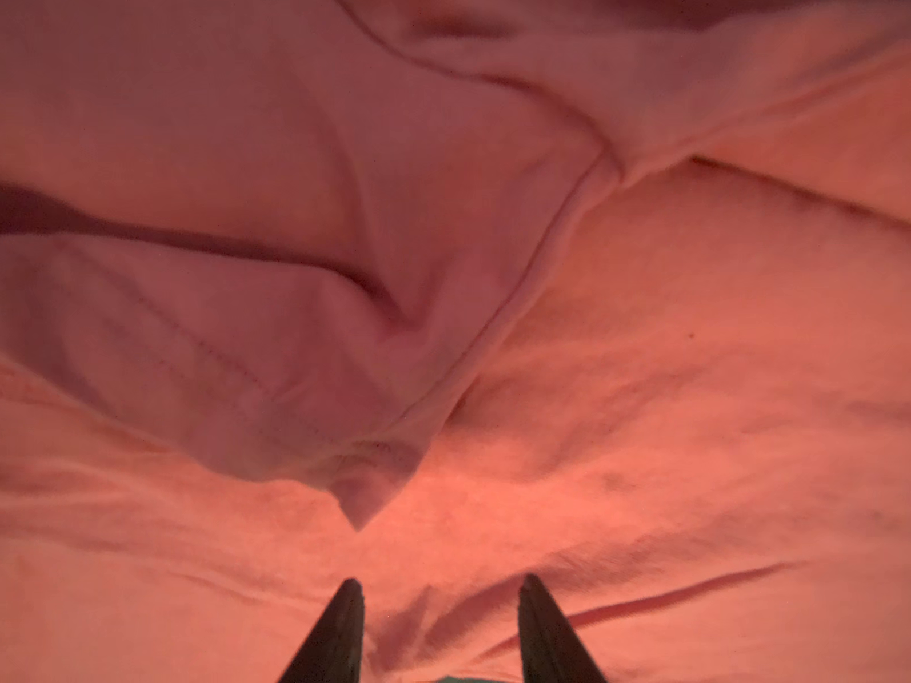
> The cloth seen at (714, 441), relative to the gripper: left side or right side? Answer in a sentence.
To reach the cloth seen at (714, 441), the hand has to go right.
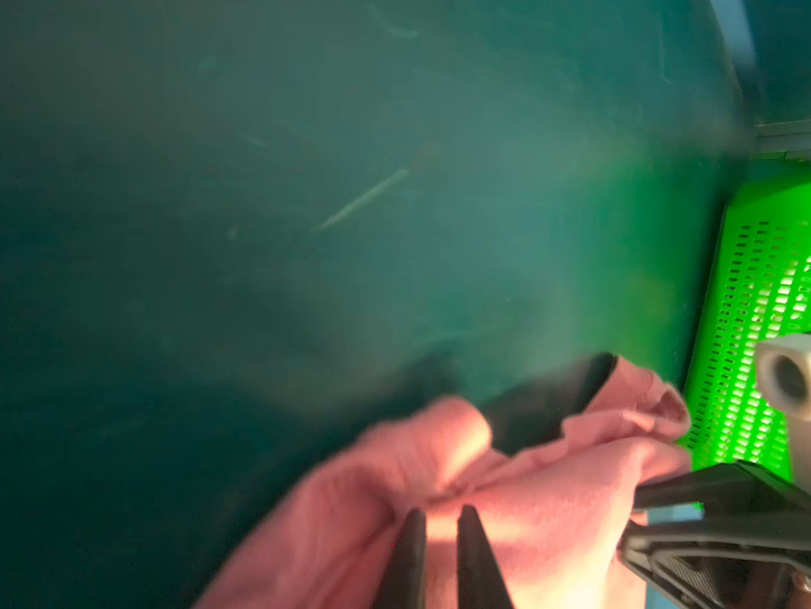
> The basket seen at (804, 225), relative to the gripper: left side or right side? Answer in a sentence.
To reach the basket seen at (804, 225), the hand has to go right.
